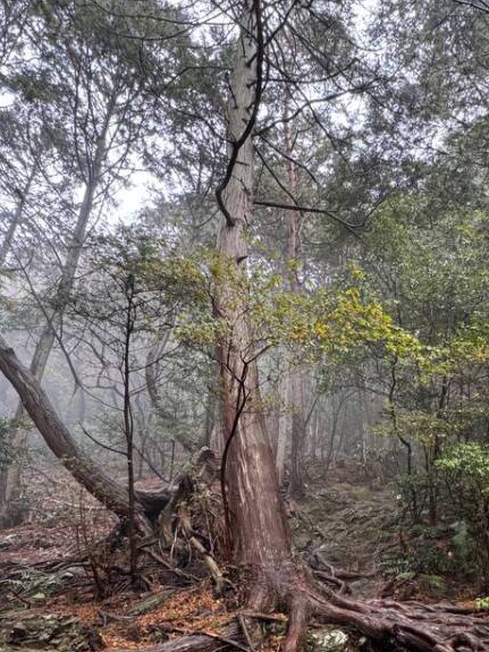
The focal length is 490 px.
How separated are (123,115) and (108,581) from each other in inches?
417

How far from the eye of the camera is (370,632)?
442cm

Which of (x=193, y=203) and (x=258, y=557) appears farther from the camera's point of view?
(x=193, y=203)

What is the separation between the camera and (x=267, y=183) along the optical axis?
15153 millimetres

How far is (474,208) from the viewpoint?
11.1 metres

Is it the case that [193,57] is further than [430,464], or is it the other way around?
[193,57]

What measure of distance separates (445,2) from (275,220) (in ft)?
25.9

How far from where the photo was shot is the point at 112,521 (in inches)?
411

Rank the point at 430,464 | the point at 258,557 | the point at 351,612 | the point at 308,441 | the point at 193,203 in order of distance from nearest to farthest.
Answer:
1. the point at 351,612
2. the point at 258,557
3. the point at 430,464
4. the point at 193,203
5. the point at 308,441

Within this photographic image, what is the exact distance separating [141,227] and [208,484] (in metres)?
7.77

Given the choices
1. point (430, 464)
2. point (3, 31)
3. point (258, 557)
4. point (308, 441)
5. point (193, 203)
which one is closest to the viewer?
point (258, 557)

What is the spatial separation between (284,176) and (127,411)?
1205cm

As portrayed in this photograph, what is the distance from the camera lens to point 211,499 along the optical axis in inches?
294

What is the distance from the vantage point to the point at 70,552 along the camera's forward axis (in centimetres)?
858

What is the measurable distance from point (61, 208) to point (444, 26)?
1002cm

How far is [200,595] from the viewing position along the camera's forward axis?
570cm

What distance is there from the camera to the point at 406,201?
10949mm

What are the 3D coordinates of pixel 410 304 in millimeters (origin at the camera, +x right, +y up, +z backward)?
(3348, 285, -9725)

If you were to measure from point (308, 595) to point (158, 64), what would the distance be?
10.1m

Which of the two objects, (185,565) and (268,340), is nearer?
(268,340)

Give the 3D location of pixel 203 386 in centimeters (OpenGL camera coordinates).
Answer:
(-101, -182, -1320)

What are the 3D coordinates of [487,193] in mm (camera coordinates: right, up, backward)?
(5986, 2991, -12287)

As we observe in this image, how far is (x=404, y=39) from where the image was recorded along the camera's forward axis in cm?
1125
